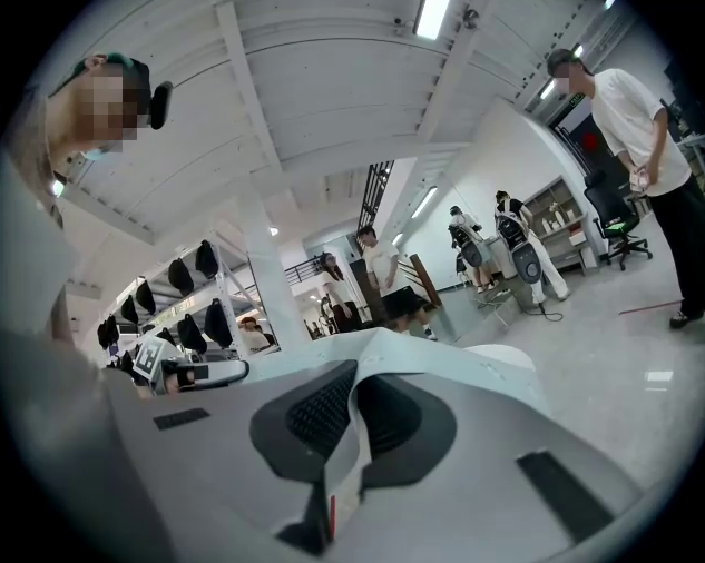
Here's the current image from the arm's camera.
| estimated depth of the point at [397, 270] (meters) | 2.051 |
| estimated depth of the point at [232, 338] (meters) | 0.878 |
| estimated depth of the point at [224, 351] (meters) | 1.254 |
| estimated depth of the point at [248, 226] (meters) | 1.524 |
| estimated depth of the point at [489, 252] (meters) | 2.539 |
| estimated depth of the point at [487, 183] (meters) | 2.327 |
